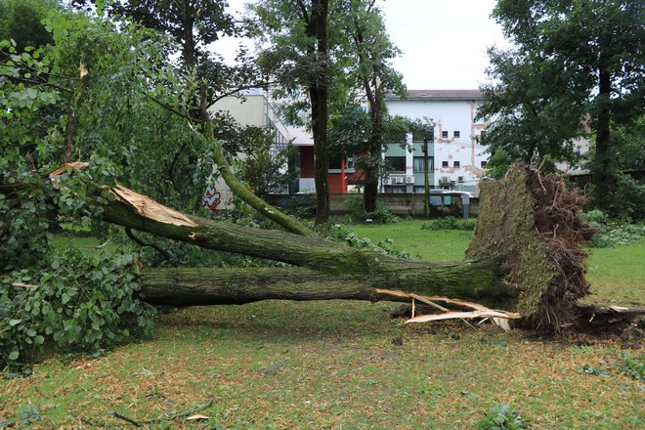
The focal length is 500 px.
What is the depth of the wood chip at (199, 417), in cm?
290.8
